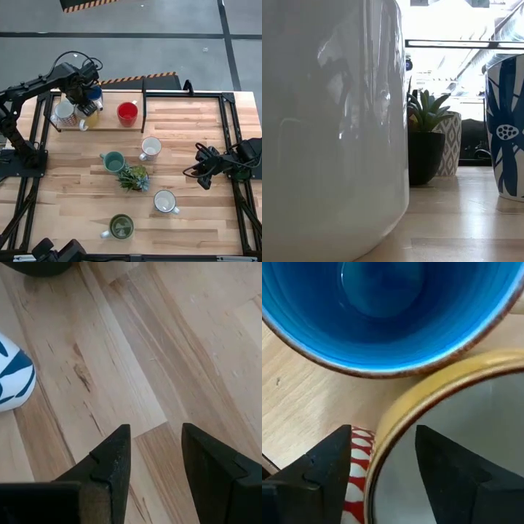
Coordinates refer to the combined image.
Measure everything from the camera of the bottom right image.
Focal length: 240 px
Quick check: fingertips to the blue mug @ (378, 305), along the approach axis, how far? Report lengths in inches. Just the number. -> 3.0
